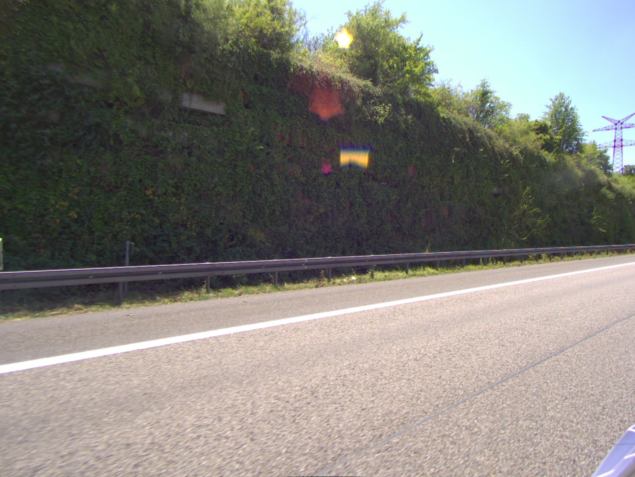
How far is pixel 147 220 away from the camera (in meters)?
11.5

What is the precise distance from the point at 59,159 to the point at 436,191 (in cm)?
1706

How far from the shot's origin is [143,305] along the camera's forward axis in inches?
321

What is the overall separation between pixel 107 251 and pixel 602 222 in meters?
41.0

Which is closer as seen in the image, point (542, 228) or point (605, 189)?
point (542, 228)

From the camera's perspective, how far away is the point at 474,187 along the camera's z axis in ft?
78.4

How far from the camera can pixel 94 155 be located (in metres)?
11.0

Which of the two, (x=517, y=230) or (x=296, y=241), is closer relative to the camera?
(x=296, y=241)

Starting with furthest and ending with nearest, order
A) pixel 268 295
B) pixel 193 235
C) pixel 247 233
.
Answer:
1. pixel 247 233
2. pixel 193 235
3. pixel 268 295

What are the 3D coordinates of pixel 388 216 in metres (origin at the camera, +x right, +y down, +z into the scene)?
(3.38, -1.00, 18.62)

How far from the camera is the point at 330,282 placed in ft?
38.8

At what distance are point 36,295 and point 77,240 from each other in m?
1.79

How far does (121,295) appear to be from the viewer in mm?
9619

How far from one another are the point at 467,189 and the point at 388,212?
7374mm

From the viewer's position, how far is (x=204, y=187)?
12766mm

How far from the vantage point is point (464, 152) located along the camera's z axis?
23741 millimetres

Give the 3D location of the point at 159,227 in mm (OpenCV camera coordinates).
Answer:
(-4718, -321, 11896)

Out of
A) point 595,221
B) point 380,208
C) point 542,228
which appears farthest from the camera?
point 595,221

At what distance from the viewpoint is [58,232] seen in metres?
10.1

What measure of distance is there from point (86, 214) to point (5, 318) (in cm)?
438

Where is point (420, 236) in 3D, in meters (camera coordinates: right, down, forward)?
(5.12, -0.09, 19.51)

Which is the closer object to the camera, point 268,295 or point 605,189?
point 268,295

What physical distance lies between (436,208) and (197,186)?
42.9 feet
